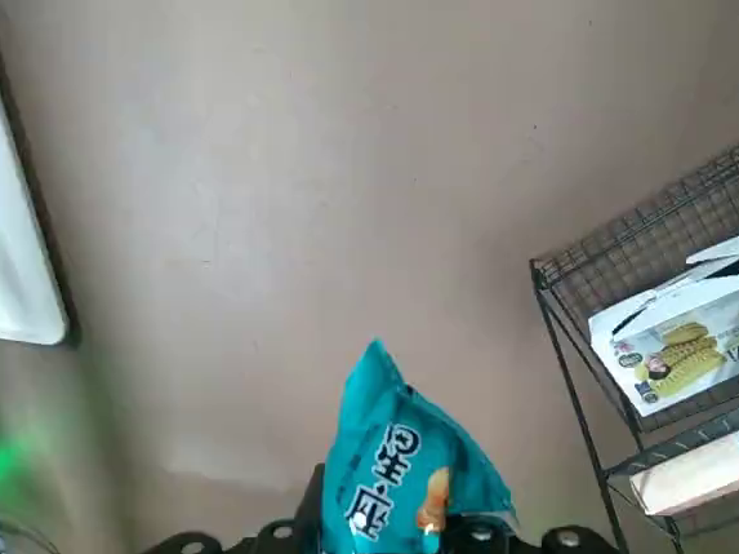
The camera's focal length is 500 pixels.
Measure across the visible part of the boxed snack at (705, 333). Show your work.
Real span ≈ 9.8 cm
Opposite edges: (681, 274), (724, 378)
Apparent span = √((724 - 681)² + (378 - 274)²) = 113 px
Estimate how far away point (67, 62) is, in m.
0.451
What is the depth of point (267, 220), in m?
0.485
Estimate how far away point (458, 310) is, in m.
0.493
